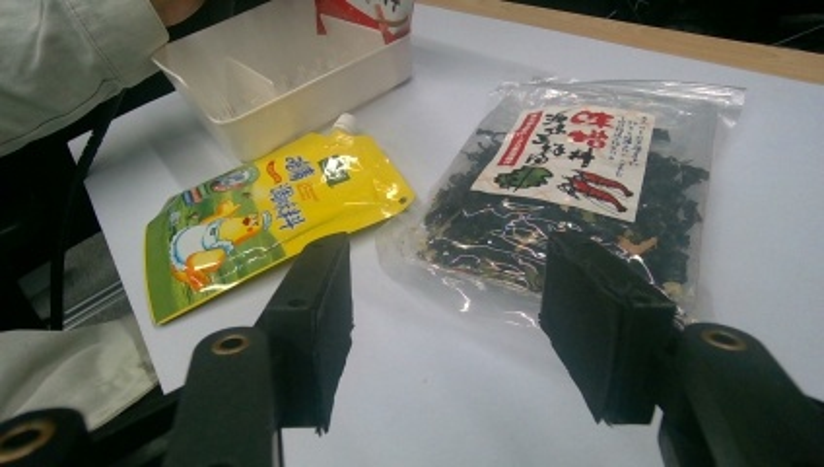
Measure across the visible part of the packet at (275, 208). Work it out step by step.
True size ≈ 19.9 cm
Edges: (147, 270), (385, 157)
Size in pixels = √((385 − 147)² + (270 − 157)²) = 263 px
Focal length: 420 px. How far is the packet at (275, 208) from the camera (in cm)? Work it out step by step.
Depth = focal length × true size ÷ size in pixels = 420 × 19.9 ÷ 263 = 31.8 cm
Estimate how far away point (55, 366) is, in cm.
33.2
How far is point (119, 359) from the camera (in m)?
0.334
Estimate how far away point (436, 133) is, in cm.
38.3
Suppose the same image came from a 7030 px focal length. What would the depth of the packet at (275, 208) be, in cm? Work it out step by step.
Depth = focal length × true size ÷ size in pixels = 7030 × 19.9 ÷ 263 = 531.9 cm
